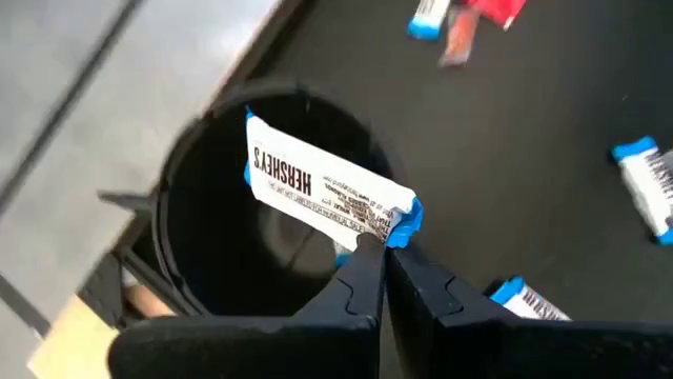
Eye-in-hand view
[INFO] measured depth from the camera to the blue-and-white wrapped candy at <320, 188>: 109 millimetres
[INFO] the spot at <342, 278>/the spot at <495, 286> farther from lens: the spot at <495, 286>
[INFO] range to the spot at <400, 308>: 81 millimetres
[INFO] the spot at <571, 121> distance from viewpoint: 328 millimetres
